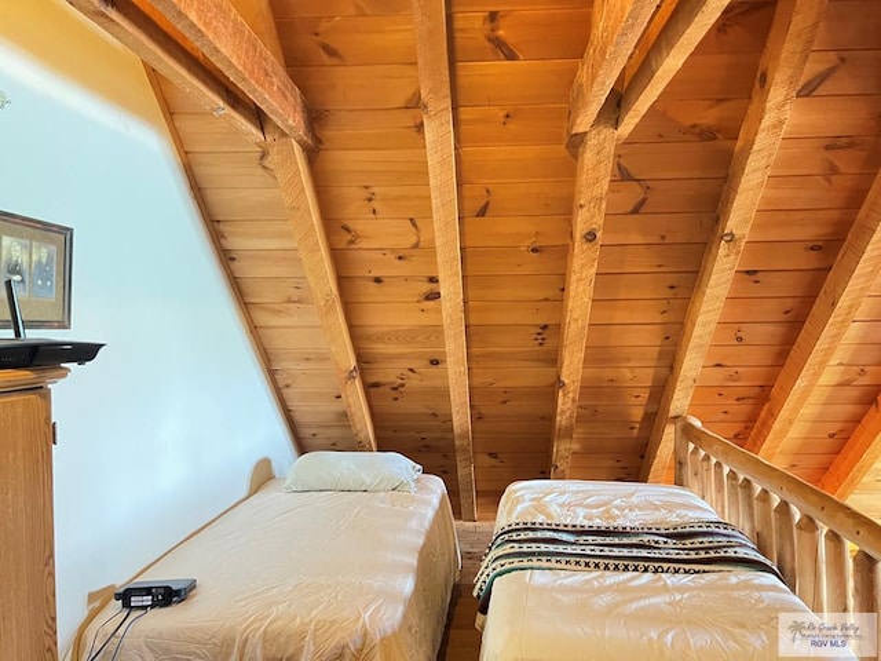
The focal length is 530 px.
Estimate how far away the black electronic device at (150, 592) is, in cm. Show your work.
Edges: (113, 594), (194, 589)
Actual size ≈ 24.4 cm
Size in pixels = sqrt((194 - 113)^2 + (594 - 589)^2) = 81 px
Distance = focal length * actual size / size in pixels = 530 * 24.4 / 81 = 159.7 cm
